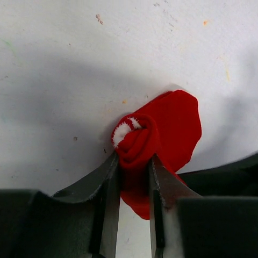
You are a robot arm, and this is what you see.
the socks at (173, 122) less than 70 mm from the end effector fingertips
yes
